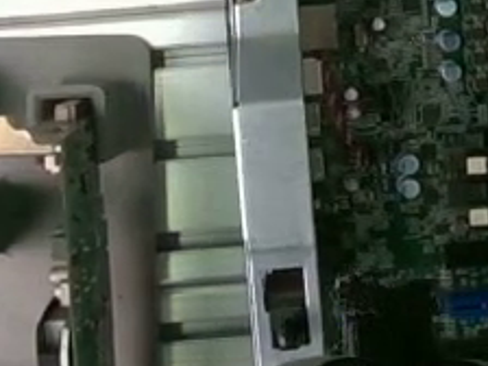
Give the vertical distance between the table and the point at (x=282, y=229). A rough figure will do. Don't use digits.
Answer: Sixteen centimetres
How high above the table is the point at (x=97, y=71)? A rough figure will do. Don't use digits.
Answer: Zero centimetres
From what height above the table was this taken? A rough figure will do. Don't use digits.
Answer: Thirty-six centimetres
